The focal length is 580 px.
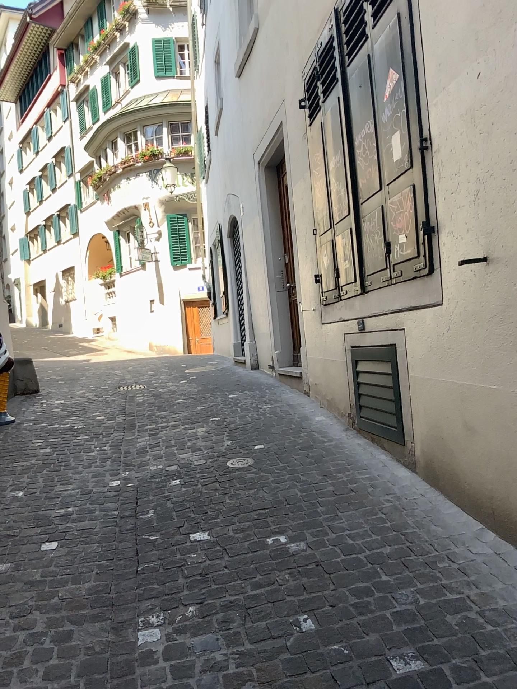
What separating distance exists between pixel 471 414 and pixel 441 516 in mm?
549

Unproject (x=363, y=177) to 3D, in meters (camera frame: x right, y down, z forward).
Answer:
(0.69, -1.09, 3.81)

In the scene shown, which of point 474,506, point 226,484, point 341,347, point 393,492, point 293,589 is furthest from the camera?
point 341,347

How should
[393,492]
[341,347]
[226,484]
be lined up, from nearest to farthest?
[393,492], [226,484], [341,347]

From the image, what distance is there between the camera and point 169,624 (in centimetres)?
222

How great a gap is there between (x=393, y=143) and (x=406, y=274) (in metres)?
0.75

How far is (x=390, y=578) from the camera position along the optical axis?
2367mm

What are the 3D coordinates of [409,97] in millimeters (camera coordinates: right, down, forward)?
(776, -1274, 2984)

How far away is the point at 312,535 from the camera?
2.81 m

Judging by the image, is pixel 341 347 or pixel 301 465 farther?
pixel 341 347

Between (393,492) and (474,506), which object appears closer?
(474,506)

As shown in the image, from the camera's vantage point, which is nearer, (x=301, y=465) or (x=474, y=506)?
(x=474, y=506)

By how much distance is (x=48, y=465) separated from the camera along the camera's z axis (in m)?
4.19

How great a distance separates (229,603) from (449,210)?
2004 millimetres

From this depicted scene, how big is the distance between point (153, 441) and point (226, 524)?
1.83m

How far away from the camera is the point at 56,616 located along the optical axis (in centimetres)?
231

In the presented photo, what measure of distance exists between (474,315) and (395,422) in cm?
127

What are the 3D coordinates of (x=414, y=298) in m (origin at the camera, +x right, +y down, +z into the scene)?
(0.87, -0.25, 3.24)

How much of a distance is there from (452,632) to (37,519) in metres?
2.28

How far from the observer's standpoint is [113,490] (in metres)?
3.66

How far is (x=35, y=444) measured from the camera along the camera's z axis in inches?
187

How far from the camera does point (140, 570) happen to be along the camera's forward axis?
264 cm

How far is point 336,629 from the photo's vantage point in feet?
6.82
